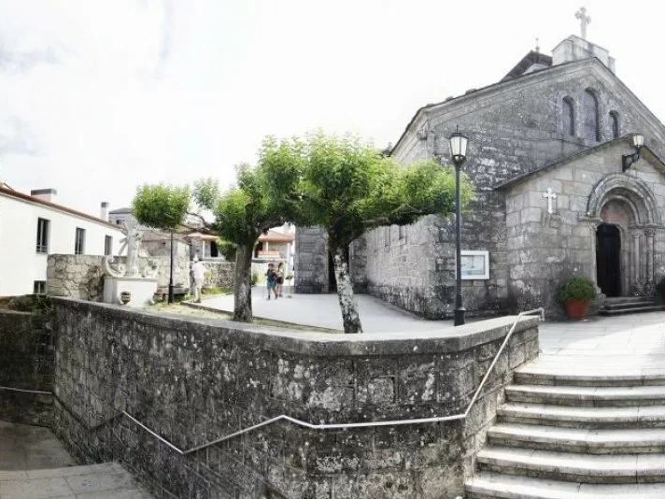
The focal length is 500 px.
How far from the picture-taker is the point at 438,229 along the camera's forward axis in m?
13.8

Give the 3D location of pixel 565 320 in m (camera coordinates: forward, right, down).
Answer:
(12.54, 5.79, 1.78)

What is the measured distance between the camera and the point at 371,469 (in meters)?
4.48

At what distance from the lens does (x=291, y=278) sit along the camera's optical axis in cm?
3793

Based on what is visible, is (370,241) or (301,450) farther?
(370,241)

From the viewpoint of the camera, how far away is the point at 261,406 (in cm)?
506

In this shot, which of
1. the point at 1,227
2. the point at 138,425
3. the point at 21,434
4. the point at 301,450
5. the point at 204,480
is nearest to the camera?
the point at 301,450

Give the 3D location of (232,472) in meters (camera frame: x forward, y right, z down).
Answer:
(5.48, -1.10, 2.44)

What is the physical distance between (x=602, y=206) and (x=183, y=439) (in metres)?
13.0

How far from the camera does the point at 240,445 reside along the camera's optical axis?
5.35m

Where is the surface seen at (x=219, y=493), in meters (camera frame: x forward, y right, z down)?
(5.66, -1.28, 2.76)

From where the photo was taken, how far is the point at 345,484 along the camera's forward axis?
4.46 m

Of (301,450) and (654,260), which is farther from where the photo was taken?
(654,260)

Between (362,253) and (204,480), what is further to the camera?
(362,253)

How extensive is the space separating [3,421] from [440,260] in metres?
11.8

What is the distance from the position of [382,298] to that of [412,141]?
6.09m

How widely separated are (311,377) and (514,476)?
212 centimetres

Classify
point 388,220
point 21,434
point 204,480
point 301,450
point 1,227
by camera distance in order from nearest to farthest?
point 301,450
point 204,480
point 388,220
point 21,434
point 1,227

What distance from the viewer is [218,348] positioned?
19.0 ft

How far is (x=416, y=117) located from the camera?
1442 centimetres

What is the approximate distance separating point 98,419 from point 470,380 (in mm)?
7115

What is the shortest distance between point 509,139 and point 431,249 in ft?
14.0

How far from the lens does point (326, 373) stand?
455cm
